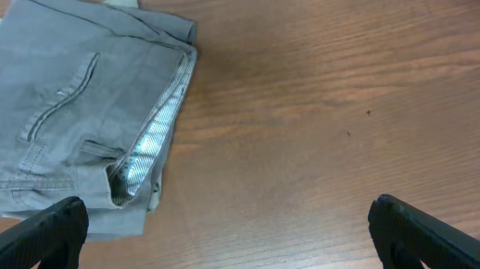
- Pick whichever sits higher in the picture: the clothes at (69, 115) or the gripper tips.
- The clothes at (69, 115) is higher in the picture.
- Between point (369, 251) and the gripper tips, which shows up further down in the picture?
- Point (369, 251) is further down in the picture.
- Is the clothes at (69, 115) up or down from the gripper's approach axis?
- In gripper coordinates, pointing straight at the clothes at (69, 115) requires the gripper to move down.
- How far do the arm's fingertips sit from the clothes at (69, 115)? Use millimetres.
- The fingertips are 278 mm from the clothes at (69, 115).
